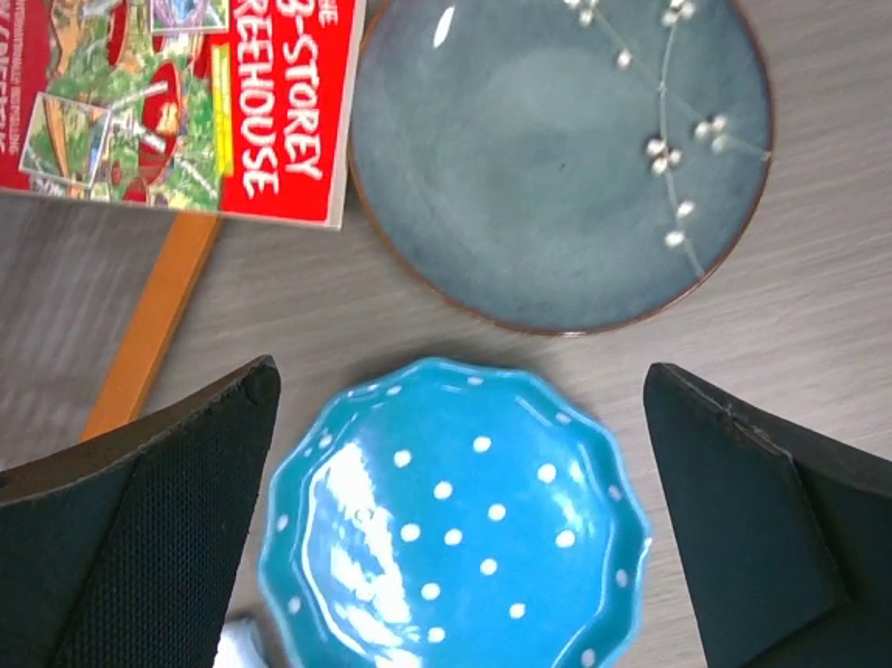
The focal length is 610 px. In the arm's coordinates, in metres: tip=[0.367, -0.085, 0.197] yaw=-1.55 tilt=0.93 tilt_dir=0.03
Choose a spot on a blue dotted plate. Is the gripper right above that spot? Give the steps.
Blue dotted plate: pixel (457, 521)
Going straight down, the gripper lands at: (478, 349)
Gap right in the image ≈ -0.011 m
Gap up in the image ≈ -0.090 m
Image right, in the arm's axes = (cos(yaw), sin(yaw)) = (cos(-1.55), sin(-1.55)) = (0.021, -1.000)
Image up, in the arm's axes = (-sin(yaw), cos(yaw)) = (1.000, 0.021)
Move = gap right × image right + gap up × image up = -0.011 × (0.021, -1.000) + (-0.090) × (1.000, 0.021) = (-0.090, 0.009) m
New position = tip + move = (0.367, -0.085) + (-0.090, 0.009) = (0.277, -0.076) m
Distance to move = √((-0.090)² + 0.009²) = 0.090 m
Lined up (within 0.02 m)? 0.090 ≥ 0.02, so no
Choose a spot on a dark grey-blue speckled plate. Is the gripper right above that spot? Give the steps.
Dark grey-blue speckled plate: pixel (564, 115)
Going straight down, the gripper lands at: (478, 349)
Gap right in the image ≈ 0.047 m
Gap up in the image ≈ 0.122 m
Image right, in the arm's axes = (cos(yaw), sin(yaw)) = (cos(-1.55), sin(-1.55)) = (0.021, -1.000)
Image up, in the arm's axes = (-sin(yaw), cos(yaw)) = (1.000, 0.021)
Move = gap right × image right + gap up × image up = 0.047 × (0.021, -1.000) + 0.122 × (1.000, 0.021) = (0.123, -0.044) m
New position = tip + move = (0.367, -0.085) + (0.123, -0.044) = (0.490, -0.129) m
Distance to move = √(0.123² + (-0.044)²) = 0.131 m
Lined up (within 0.02 m)? 0.131 ≥ 0.02, so no
